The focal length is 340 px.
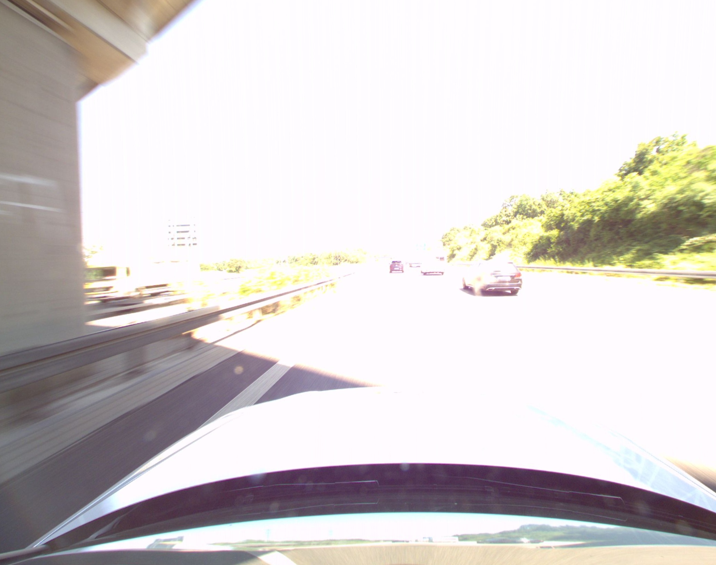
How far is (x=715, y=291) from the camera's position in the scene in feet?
38.7

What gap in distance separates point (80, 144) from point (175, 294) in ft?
18.7

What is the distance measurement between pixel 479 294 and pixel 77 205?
12.8 metres

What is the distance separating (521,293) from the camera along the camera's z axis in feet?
43.2

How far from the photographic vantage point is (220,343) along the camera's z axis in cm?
693

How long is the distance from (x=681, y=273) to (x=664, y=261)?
5827mm

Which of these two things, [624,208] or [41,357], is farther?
[624,208]

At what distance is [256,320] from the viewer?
905 centimetres

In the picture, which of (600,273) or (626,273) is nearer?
(626,273)

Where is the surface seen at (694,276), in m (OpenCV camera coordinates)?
(14.89, -0.27, 13.36)

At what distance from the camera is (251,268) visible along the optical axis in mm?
10010

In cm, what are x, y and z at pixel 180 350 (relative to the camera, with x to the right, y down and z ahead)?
(-305, 115, 643)

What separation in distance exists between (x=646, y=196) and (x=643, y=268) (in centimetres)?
725

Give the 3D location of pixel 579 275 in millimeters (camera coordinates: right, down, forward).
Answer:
(17099, -574, 24229)

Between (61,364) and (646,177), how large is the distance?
3621 cm

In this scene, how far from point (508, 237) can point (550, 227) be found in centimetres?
1886

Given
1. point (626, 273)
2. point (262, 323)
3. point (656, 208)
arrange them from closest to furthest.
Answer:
1. point (262, 323)
2. point (626, 273)
3. point (656, 208)

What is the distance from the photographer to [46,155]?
4.57 meters

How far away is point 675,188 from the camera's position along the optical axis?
63.1 ft

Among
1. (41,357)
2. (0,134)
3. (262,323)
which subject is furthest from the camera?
(262,323)

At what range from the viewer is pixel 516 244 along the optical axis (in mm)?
51208

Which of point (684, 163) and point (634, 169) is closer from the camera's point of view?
point (684, 163)

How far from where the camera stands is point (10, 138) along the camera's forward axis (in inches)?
164
